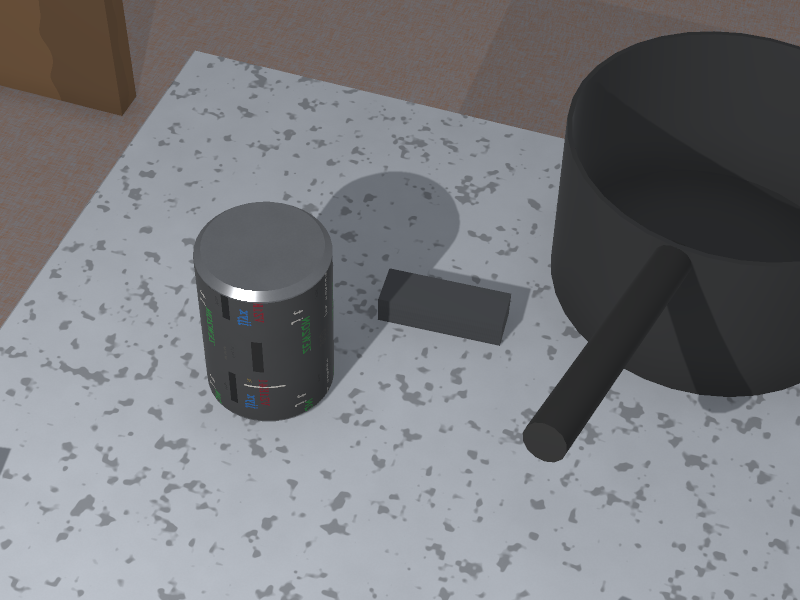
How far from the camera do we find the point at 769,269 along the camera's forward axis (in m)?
0.738

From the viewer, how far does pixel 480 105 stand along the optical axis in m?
2.392

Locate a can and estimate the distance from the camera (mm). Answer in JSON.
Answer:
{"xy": [266, 309], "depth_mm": 727}

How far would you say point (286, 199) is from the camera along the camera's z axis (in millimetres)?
925

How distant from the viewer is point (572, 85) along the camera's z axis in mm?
2434

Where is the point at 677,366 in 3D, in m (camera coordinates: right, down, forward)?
(0.160, 0.038, 0.811)

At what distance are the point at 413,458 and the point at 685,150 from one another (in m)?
0.301

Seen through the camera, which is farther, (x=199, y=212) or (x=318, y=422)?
(x=199, y=212)

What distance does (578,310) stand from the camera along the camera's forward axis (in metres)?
0.843

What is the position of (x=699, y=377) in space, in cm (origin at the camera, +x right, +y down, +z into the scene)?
(17.3, 4.5, 81.3)

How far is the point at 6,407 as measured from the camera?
80.5 centimetres

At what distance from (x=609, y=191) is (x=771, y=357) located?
0.185 m

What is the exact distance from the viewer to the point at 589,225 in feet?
2.594

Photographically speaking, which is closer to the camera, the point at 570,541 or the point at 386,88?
the point at 570,541

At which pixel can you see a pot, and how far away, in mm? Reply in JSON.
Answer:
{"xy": [697, 185], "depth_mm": 938}

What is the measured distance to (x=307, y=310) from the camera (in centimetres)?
74.1

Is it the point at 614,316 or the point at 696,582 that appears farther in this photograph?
the point at 696,582

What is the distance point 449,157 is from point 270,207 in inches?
8.84

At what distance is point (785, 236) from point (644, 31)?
170.3 cm
